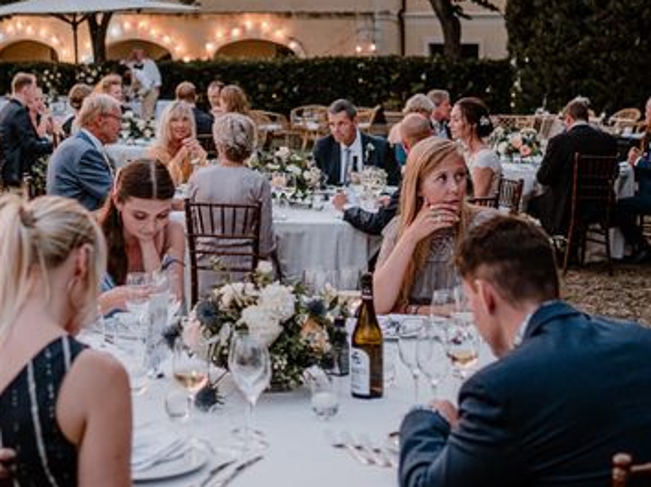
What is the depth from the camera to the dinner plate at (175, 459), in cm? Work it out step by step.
Edge pixels: (131, 474), (209, 454)
True size parallel to the image plane ≈ 19.0 cm
Size in the image = √((209 − 131)² + (474 − 454)²) = 81 px
Focal length ≈ 1050 px
Depth = focal length × true size / size in the image = 1050 × 19.0 / 81 = 246.3 cm
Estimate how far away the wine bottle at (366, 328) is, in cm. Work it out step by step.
Edge pixels: (366, 273), (366, 399)
True size parallel to the image plane ≈ 37.1 cm
Size in the image = 399 − 273 = 126 px
Depth = focal length × true size / size in the image = 1050 × 37.1 / 126 = 309.2 cm
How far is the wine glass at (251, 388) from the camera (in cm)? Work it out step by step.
Edge pixels: (245, 331), (253, 453)
True size parallel to the image plane ≈ 31.9 cm
Size in the image = √((253 − 245)² + (453 − 331)²) = 122 px
Depth = focal length × true size / size in the image = 1050 × 31.9 / 122 = 274.5 cm
